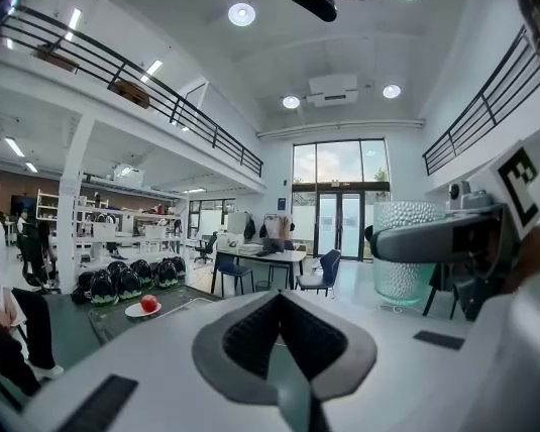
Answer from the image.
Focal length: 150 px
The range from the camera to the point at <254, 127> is 5.262m.
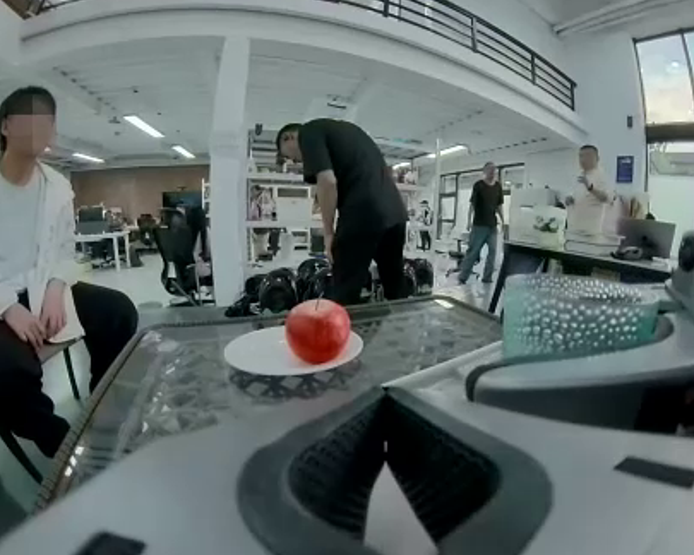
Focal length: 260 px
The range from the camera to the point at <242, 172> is 2.012m.
